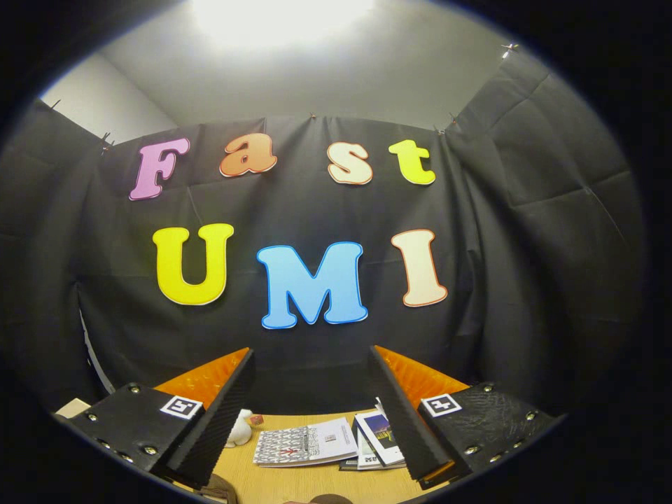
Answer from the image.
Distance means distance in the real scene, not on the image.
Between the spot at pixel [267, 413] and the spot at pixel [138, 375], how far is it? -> Roughly 21.4 inches in a straight line.
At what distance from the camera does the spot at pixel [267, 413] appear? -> Roughly 21.9 inches from the viewpoint.
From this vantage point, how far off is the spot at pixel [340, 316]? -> Depth: 26.7 inches.
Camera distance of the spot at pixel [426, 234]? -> It's roughly 30.5 inches from the lens.
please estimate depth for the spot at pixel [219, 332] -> Close to 24.1 inches.
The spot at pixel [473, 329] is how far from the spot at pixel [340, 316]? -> About 19.8 inches apart.
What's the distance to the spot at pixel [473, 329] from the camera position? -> Looks like 27.0 inches.
